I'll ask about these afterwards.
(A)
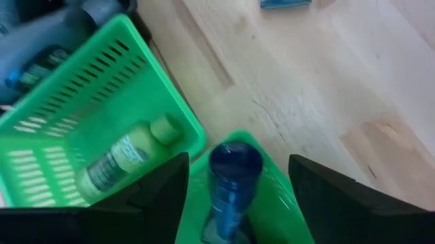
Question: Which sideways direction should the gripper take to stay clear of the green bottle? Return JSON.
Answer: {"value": "right"}

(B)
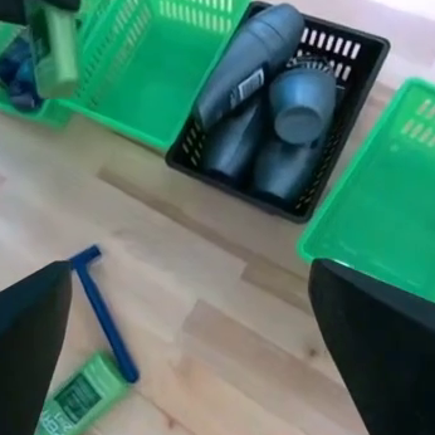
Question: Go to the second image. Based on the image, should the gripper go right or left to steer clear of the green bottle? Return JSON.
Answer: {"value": "right"}

